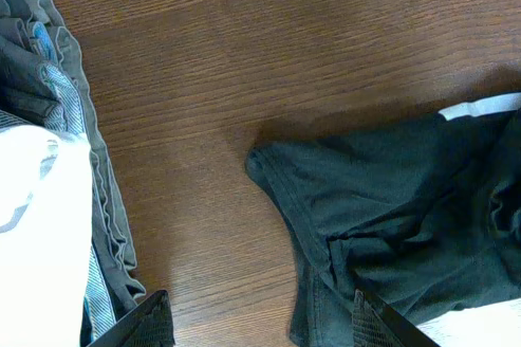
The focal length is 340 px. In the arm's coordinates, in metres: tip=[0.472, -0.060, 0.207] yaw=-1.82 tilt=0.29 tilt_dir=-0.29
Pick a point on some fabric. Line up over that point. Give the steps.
Fabric: pixel (434, 206)
Spot straight below the gripper: (262, 184)
Gap right in the image ≈ 0.150 m
Gap up in the image ≈ -0.017 m
Image right, in the arm's axes = (cos(yaw), sin(yaw)) = (cos(-1.82), sin(-1.82)) = (-0.247, -0.969)
Image up, in the arm's axes = (-sin(yaw), cos(yaw)) = (0.969, -0.247)
Move = gap right · image right + gap up · image up = 0.150 · (-0.247, -0.969) + (-0.017) · (0.969, -0.247) = (-0.054, -0.141) m
New position = tip + move = (0.472, -0.060) + (-0.054, -0.141) = (0.418, -0.201) m
Distance to move = √((-0.054)² + (-0.141)²) = 0.151 m
Lined up already (within 0.02 m)? 0.151 ≥ 0.02, so no
